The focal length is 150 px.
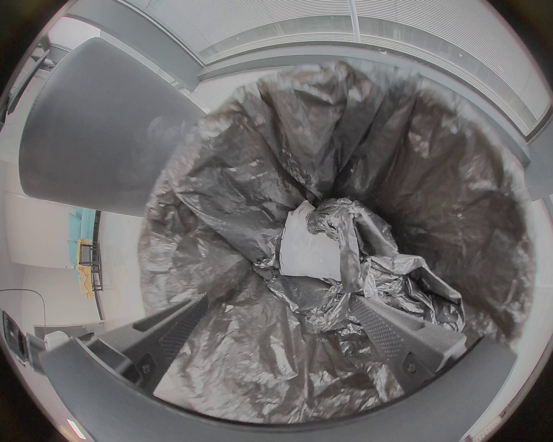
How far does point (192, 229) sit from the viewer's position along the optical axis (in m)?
0.113

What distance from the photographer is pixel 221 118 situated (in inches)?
2.86

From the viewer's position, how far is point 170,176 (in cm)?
8.3

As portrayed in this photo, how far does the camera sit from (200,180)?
9.0cm

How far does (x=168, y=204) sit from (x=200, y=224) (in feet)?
0.108

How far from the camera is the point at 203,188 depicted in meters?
0.094

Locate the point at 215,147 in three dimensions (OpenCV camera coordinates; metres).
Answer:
(-0.036, -0.044, 0.079)

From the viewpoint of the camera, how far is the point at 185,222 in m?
0.107

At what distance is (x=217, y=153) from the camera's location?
0.271 ft

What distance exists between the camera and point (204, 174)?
88 millimetres

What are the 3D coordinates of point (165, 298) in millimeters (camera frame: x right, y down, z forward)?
(-80, 55, 86)

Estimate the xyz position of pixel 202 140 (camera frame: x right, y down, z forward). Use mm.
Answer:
(-43, -47, 76)

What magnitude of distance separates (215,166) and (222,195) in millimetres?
23

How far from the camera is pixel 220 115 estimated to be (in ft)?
0.237
